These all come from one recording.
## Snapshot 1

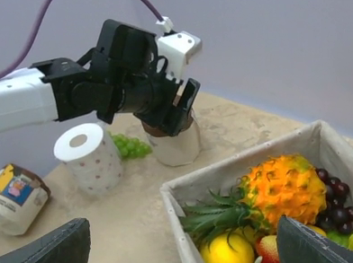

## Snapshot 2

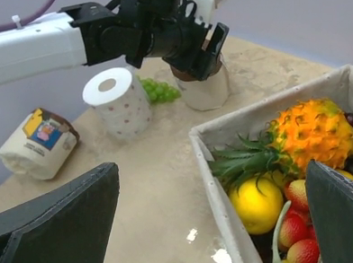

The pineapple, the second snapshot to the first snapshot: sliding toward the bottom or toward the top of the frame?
toward the bottom
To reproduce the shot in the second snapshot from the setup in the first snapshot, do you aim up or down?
down
